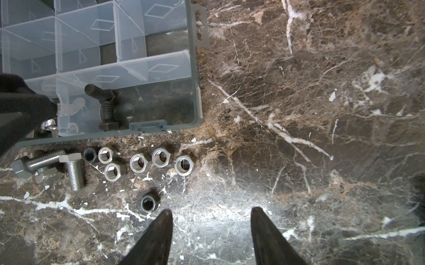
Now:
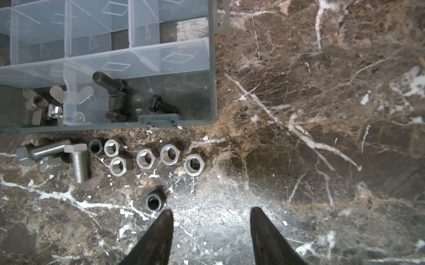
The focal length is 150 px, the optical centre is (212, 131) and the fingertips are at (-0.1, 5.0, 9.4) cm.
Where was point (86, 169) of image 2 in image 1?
[81, 177]
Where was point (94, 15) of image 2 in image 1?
[83, 31]
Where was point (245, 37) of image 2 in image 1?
[224, 46]
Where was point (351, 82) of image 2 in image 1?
[320, 82]
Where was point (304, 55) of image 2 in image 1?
[278, 60]
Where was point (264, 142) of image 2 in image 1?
[247, 140]
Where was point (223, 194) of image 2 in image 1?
[212, 191]
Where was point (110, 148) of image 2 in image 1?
[104, 156]
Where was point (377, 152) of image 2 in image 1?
[345, 142]
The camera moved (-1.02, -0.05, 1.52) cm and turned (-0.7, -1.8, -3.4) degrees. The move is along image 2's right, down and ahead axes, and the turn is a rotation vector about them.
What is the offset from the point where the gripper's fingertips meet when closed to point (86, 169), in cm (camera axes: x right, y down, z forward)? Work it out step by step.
Match in image 1: (81, 177)
Lens distortion: small
Corrected for the turn = (81, 177) rotated by (0.7, 1.8, 3.4) degrees = (87, 166)
Parallax in y = 166 - 169 = -3 px, too small to triangulate
Depth ≈ 19.9 cm
Right of the camera ≈ -16.8 cm
Down from the camera ≈ 4.8 cm
Offset = (right, down, depth) - fingertips = (-16.8, 4.8, 19.9) - (-0.1, 5.0, 9.4) = (-16.7, -0.2, 10.5) cm
If I closed now, would that point be between the fingertips? no
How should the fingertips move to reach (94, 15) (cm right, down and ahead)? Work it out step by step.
Match in image 1: (83, 31)
Lens distortion: small
Corrected for the turn = (83, 31) rotated by (0.7, 1.8, 3.4) degrees = (96, 24)
Parallax in y = 24 - 15 = 9 px, too small to triangulate
Depth ≈ 17.7 cm
Right of the camera ≈ -14.0 cm
Down from the camera ≈ -12.9 cm
Offset = (right, down, depth) - fingertips = (-14.0, -12.9, 17.7) - (-0.1, 5.0, 9.4) = (-13.9, -17.9, 8.3) cm
If I closed now, would that point be between the fingertips? no
